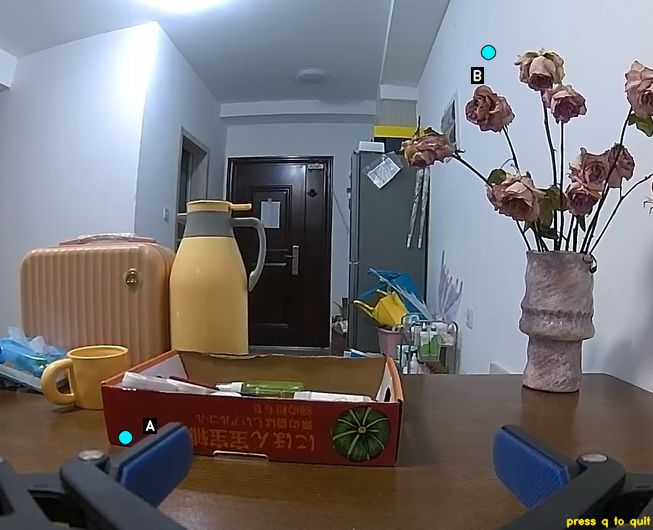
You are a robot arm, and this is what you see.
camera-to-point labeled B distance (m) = 1.78
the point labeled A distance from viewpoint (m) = 0.46
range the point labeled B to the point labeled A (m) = 1.96
